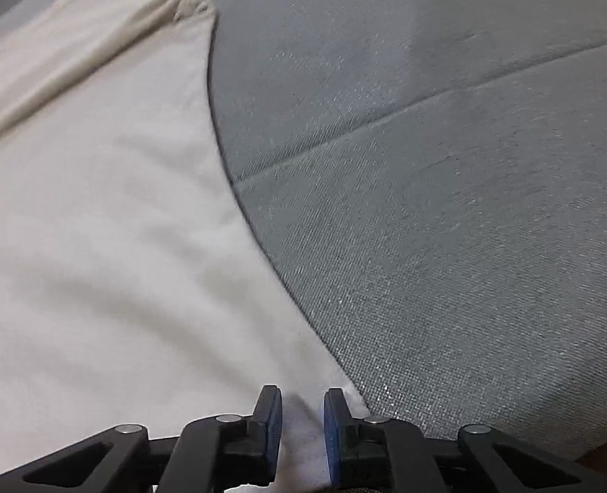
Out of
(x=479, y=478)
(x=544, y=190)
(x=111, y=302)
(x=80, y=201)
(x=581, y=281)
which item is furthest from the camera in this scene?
(x=80, y=201)

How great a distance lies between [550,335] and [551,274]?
0.026 metres

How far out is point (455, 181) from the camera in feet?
0.654

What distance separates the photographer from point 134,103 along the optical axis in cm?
28.1

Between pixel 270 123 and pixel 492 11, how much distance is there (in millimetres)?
164

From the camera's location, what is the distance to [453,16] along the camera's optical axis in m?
0.253

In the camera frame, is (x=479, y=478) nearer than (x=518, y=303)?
Yes

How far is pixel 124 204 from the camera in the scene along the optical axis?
0.788 ft

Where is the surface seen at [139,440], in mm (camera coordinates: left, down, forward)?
(33, 38, 82)

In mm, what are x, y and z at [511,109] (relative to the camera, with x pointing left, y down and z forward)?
(-106, -73, 211)

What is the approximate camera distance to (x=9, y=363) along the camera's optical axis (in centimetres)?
21.4

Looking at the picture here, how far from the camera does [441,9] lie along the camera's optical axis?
0.849 ft

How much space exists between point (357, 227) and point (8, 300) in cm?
20.9

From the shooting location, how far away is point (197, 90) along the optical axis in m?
0.269

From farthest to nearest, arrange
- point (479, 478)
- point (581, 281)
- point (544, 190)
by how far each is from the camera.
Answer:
point (544, 190) → point (581, 281) → point (479, 478)

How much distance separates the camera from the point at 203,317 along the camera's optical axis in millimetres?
197

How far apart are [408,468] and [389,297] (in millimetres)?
113

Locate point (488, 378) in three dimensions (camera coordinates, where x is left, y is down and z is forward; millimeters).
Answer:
(-70, 49, 158)

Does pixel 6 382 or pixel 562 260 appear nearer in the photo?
pixel 562 260

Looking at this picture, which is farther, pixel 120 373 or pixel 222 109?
pixel 222 109

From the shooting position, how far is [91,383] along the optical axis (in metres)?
0.196

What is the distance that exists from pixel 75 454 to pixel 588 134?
244 mm

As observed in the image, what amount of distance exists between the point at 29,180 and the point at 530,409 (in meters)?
0.324
